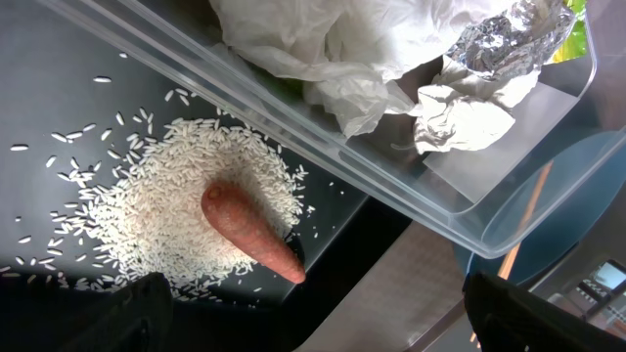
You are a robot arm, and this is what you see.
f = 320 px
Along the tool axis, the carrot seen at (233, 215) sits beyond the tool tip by 8.2 cm.
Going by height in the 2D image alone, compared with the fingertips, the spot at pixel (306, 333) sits lower.
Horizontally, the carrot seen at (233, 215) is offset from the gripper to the left.
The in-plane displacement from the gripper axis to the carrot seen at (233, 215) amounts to 4.6 cm left and 2.8 cm down.
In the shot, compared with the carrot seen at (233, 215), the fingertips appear lower.
